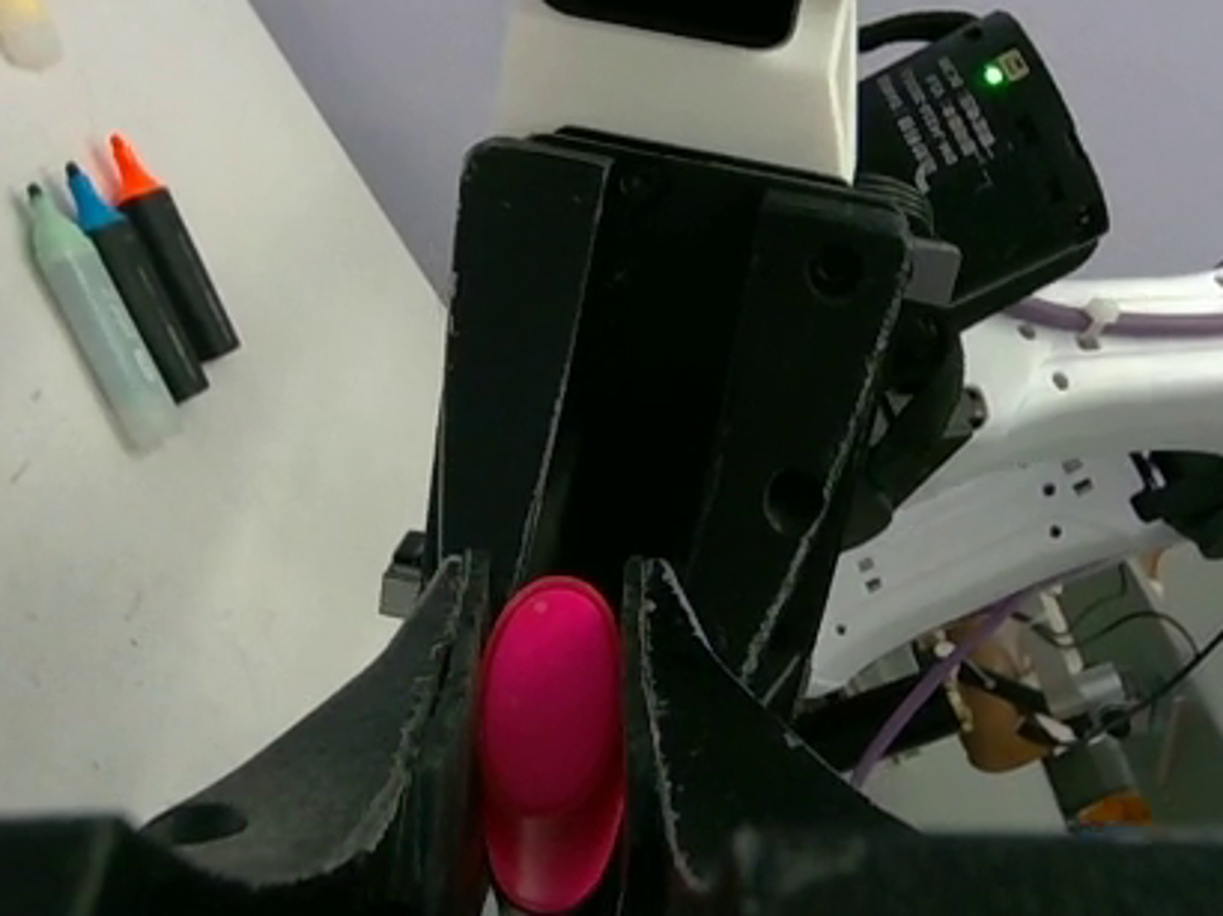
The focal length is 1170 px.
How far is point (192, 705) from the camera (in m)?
0.398
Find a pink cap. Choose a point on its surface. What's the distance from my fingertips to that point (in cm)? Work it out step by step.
Where the fingertips would meet: at (580, 568), depth ≈ 14.8 cm
Pink cap: at (550, 741), depth ≈ 11.5 cm
Forward = object depth - fingertip depth = 11.5 - 14.8 = -3.3 cm
Right of the fingertips ≈ -0.1 cm
Down from the fingertips ≈ 1.2 cm
Distance = sqrt(forward^2 + right^2 + down^2) = sqrt((-3.3)^2 + (-0.1)^2 + 1.2^2) = 3.5 cm
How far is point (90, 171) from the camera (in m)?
0.469
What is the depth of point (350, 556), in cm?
53.9
